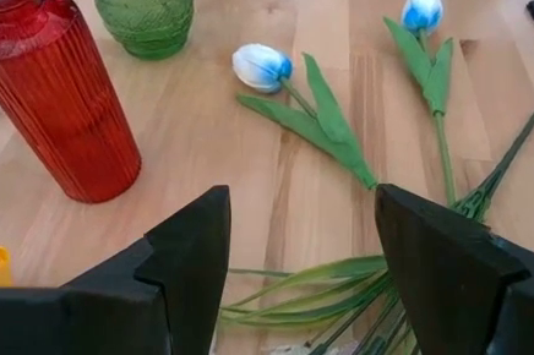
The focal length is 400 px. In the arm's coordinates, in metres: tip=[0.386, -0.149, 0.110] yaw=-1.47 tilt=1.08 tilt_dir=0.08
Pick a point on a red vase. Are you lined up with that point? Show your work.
Red vase: pixel (53, 86)
Spot straight below the gripper: (276, 332)
Gap right in the image ≈ -0.104 m
Gap up in the image ≈ 0.077 m
Image right, in the arm's axes = (cos(yaw), sin(yaw)) = (cos(-1.47), sin(-1.47)) = (0.101, -0.995)
Image up, in the arm's axes = (-sin(yaw), cos(yaw)) = (0.995, 0.101)
Move = gap right × image right + gap up × image up = -0.104 × (0.101, -0.995) + 0.077 × (0.995, 0.101) = (0.066, 0.111) m
Target = tip + move = (0.386, -0.149) + (0.066, 0.111) = (0.452, -0.038) m
Distance to move = √(0.066² + 0.111²) = 0.129 m
Lined up (within 0.02 m)? 0.129 ≥ 0.02, so no
